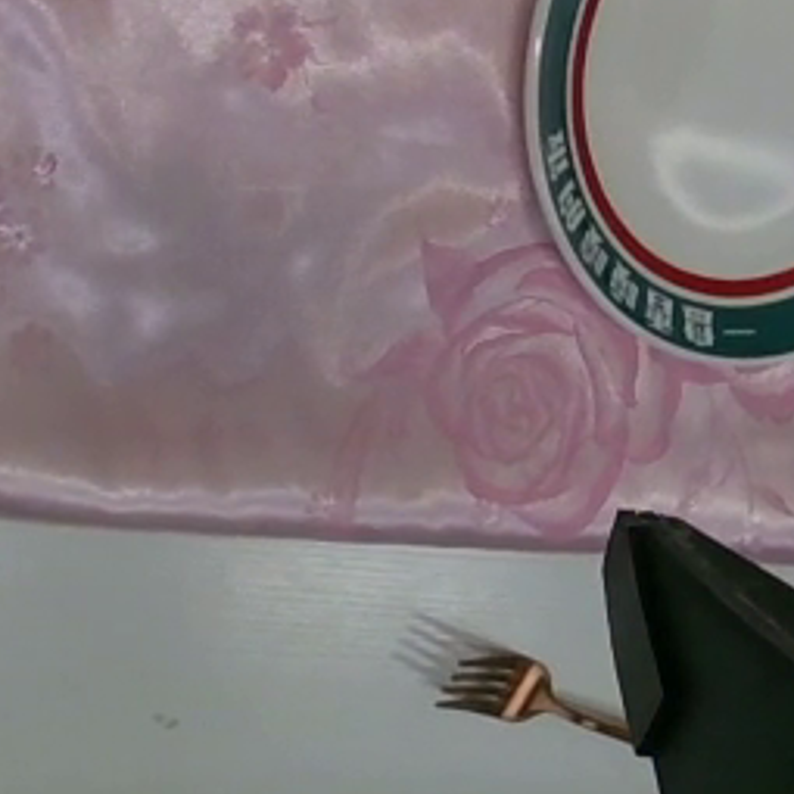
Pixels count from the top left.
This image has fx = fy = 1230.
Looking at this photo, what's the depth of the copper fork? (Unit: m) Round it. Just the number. 0.47
